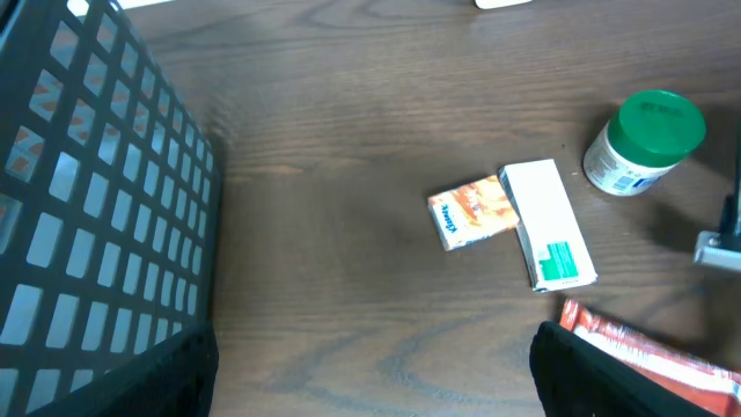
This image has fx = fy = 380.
Quick one: lateral offset from the jaws to the green cap at (657, 125)?
I'd say 9.4 in to the right.
Would the hand remain short of the red snack packet at (706, 383) following a 3 in forward move along its axis?
Yes
Tell me how to nudge the arm so it's aiming right at the red snack packet at (706, 383).
Move the gripper 10.7 in to the right and 7.5 in down.
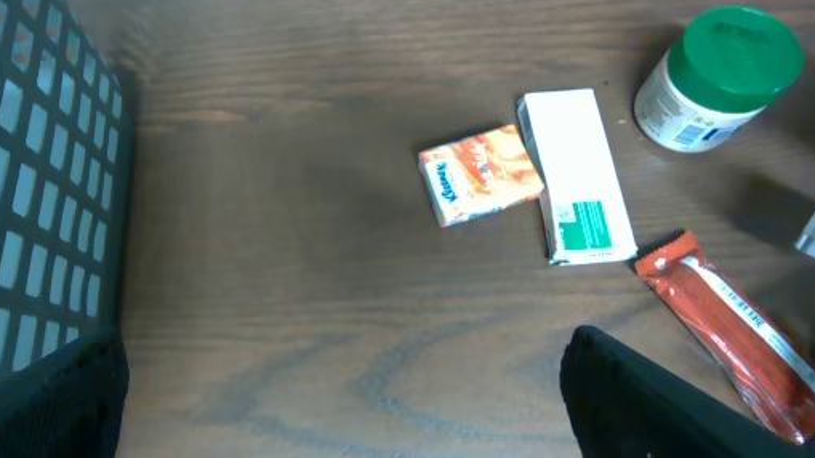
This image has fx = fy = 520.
Quick one: lateral offset from the jaws to the white box at (590, 236)?
I'd say 6.4 in to the right.
Would the hand remain short of the red snack packet at (790, 393) following a 10 in forward move along its axis?
No
Tell me how to nudge the arm so it's aiming right at the red snack packet at (790, 393).
Move the gripper 10.4 in to the right and 7.1 in down.
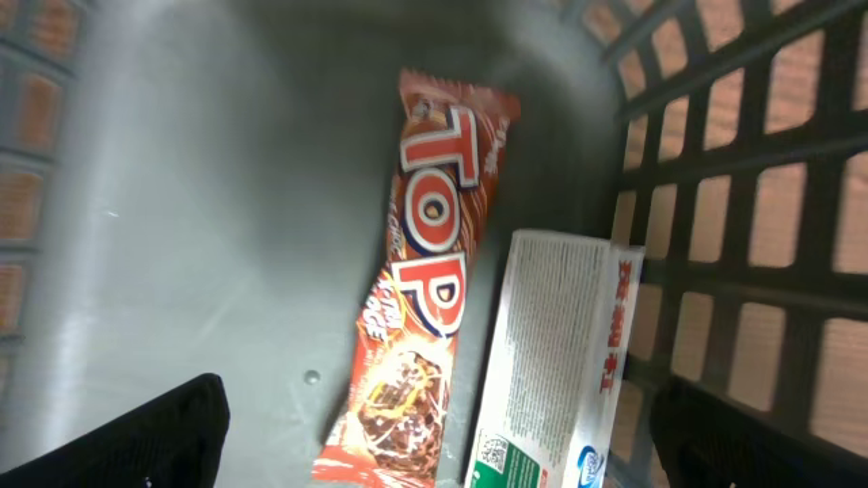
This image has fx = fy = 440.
Quick one: lateral offset from the jaws to the red snack packet at (381, 453)?
I'd say 0.9 in to the left.
Would the hand remain short of the red snack packet at (381, 453) following a 4 in forward move along its axis?
No
